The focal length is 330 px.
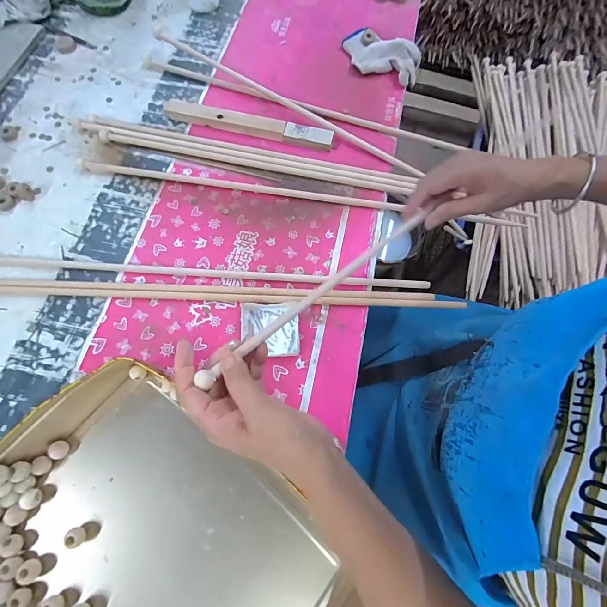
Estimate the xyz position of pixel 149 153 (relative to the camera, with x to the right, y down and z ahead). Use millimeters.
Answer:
(-253, -247, 543)

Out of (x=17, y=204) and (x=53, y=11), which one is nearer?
(x=17, y=204)

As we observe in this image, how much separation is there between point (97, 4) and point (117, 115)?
241mm

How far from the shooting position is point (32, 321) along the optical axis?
44.6 centimetres

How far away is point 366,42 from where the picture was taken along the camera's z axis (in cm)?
61.7

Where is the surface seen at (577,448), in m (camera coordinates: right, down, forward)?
(0.175, 0.093, 0.211)

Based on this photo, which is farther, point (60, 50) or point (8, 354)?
point (60, 50)

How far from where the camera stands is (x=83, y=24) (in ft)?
2.15

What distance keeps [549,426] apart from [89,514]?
44.5 cm

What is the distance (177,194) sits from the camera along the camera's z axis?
0.52m

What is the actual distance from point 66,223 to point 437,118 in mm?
1380

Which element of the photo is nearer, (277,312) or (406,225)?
(406,225)

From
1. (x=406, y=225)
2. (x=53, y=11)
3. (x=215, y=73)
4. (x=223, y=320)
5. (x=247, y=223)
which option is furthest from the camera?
(x=53, y=11)

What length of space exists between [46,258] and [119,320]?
0.15m

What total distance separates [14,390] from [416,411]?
1.679ft

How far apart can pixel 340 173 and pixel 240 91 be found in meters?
0.25

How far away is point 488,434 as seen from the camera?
0.25m

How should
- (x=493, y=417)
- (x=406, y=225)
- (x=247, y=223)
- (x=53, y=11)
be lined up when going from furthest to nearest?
(x=53, y=11)
(x=247, y=223)
(x=406, y=225)
(x=493, y=417)

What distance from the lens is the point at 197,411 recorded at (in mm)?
273

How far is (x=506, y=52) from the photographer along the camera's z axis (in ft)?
4.24

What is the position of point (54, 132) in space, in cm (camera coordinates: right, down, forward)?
(-42.0, -28.9, 55.8)

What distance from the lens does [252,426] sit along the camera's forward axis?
267 mm

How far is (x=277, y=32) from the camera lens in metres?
0.66
